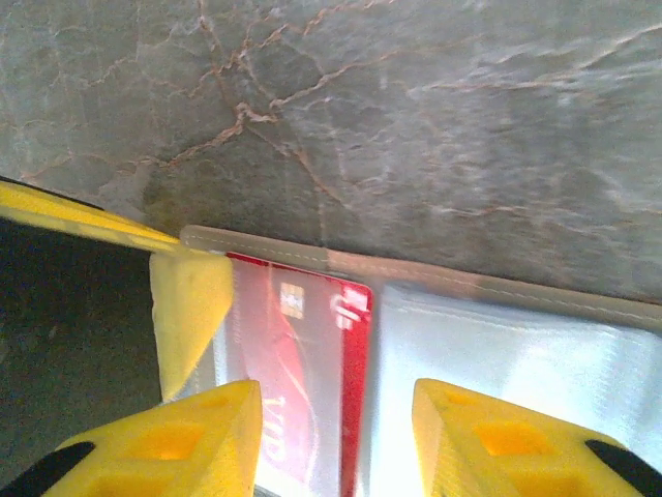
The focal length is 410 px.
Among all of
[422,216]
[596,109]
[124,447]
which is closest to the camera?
[124,447]

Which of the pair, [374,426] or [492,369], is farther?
[374,426]

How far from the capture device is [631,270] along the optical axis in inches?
3.63

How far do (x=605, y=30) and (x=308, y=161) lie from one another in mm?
76

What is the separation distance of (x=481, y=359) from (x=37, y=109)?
192 millimetres

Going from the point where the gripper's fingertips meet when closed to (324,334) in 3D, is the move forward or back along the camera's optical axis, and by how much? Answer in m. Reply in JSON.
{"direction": "forward", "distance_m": 0.036}

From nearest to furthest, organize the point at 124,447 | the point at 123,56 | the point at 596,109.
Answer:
the point at 124,447
the point at 596,109
the point at 123,56

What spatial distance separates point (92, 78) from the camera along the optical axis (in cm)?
14.7

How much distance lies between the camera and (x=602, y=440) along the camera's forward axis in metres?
0.064

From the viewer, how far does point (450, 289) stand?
4.36 inches

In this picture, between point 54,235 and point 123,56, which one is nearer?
point 54,235

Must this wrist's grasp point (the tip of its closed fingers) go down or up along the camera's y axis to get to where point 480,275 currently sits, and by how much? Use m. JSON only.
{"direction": "up", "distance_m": 0.027}

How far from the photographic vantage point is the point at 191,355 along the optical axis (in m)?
0.100

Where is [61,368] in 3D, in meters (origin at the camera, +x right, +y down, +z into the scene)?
(-0.053, 0.024, 0.077)

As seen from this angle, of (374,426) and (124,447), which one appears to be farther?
(374,426)

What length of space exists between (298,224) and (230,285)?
2.8 centimetres

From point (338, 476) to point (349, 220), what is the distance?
92 millimetres

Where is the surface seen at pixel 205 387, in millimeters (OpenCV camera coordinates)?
(-53, 58, 163)

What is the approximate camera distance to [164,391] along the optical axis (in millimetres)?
94

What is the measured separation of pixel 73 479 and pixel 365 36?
0.107 m

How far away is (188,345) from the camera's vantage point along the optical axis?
9.8 centimetres

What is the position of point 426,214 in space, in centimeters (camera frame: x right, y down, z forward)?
(2.5, -0.8, 10.9)

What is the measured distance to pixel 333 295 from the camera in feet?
0.410

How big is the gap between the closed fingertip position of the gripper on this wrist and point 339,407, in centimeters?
4.4

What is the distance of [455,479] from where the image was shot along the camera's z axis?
64mm

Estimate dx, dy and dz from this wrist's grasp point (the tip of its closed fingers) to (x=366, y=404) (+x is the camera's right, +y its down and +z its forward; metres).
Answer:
(0.010, 0.015, 0.034)
